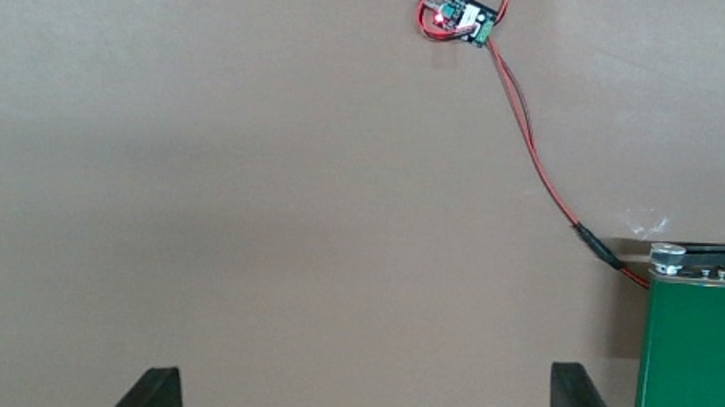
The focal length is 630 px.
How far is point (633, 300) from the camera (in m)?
0.59
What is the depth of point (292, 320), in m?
0.60
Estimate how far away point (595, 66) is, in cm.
56.9
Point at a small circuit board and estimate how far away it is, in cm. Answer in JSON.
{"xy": [466, 16], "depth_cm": 55.5}
